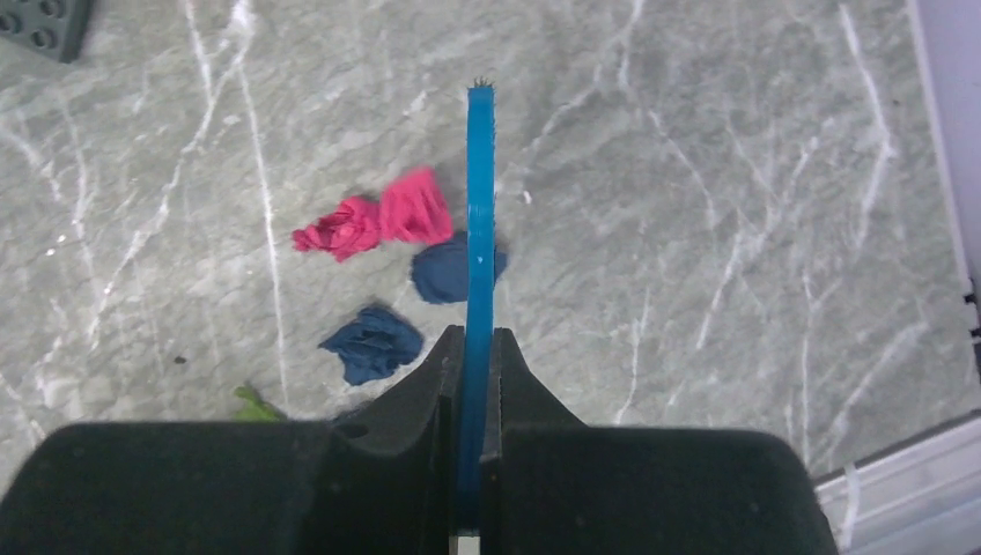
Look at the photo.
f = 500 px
Input: What width must the gripper clear to close on the dark blue scrap at (376, 343)? Answer in a sentence.
Output: Side to side, the width of the dark blue scrap at (376, 343) is about 4.7 cm.
Input: Where along the depth axis is the green scrap at (257, 411), counting from the camera? Answer in a sentence.
Output: In this image, the depth of the green scrap at (257, 411) is roughly 31.6 cm.
Input: Distance of the dark blue scrap at (376, 343) from the lens? Answer in a sentence.
Output: The distance between the lens and the dark blue scrap at (376, 343) is 31.0 cm.
